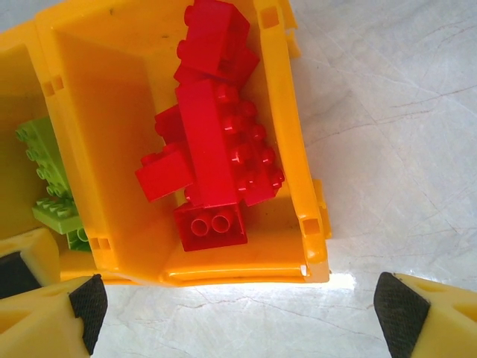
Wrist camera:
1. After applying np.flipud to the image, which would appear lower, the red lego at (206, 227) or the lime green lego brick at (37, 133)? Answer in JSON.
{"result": "the lime green lego brick"}
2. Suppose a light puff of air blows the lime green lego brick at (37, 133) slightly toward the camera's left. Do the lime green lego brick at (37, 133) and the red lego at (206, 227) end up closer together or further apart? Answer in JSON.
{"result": "further apart"}
